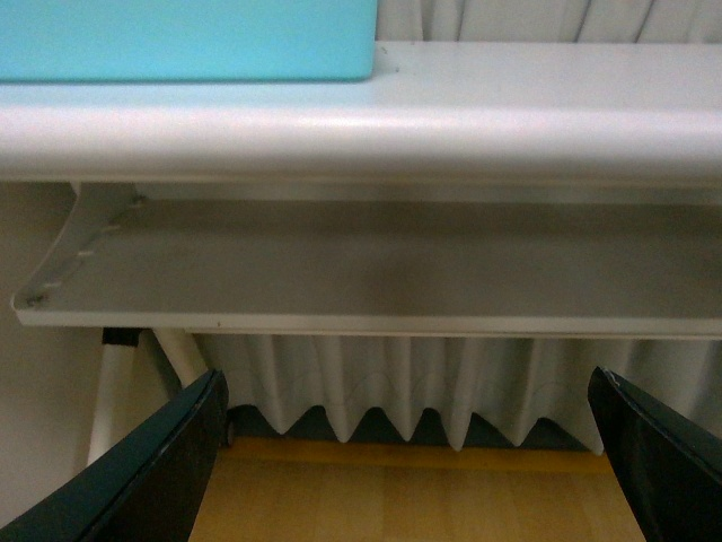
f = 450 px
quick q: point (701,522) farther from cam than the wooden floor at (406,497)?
no

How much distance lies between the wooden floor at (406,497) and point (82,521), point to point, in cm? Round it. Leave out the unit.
84

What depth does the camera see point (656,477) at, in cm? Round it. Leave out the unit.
8

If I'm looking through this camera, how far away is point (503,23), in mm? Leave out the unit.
524

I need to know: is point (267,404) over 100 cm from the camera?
no

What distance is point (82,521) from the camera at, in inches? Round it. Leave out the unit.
2

